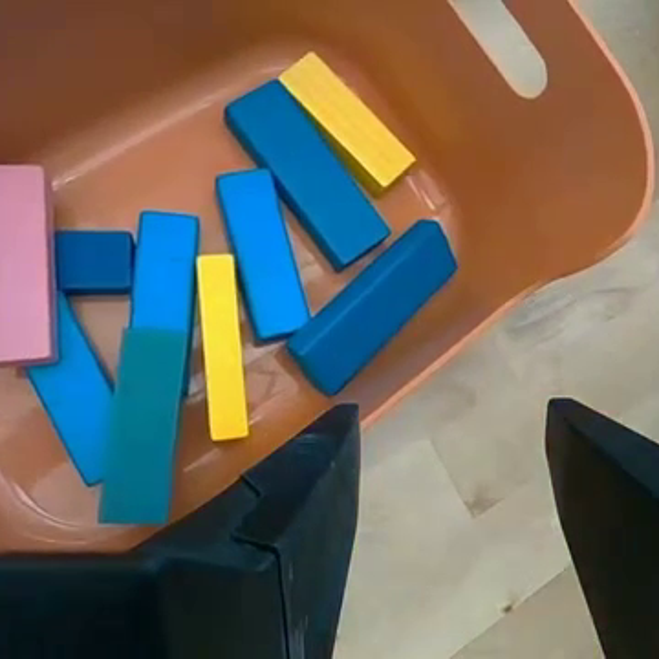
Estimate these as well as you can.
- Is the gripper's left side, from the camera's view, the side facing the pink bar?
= yes
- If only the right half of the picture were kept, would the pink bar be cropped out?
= yes
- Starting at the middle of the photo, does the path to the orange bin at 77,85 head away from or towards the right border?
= away from
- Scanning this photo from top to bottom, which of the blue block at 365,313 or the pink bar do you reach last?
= the blue block
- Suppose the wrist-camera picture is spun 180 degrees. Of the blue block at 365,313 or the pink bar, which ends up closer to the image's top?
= the blue block
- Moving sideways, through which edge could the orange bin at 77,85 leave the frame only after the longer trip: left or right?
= right
